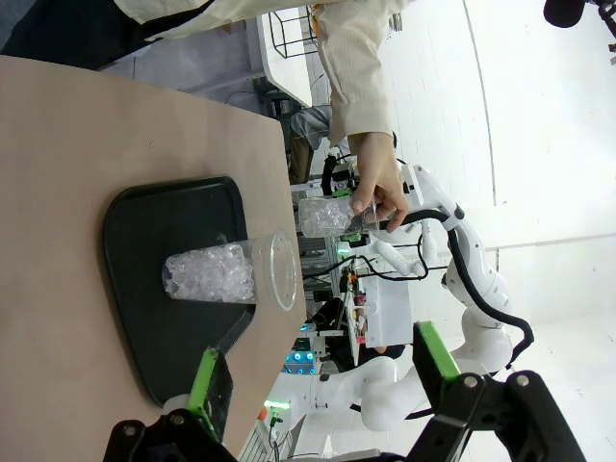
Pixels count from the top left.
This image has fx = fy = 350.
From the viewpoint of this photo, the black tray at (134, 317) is 0.34 metres away.
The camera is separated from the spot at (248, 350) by 0.65 metres.
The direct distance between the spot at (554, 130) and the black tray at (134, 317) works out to 4.21 metres.
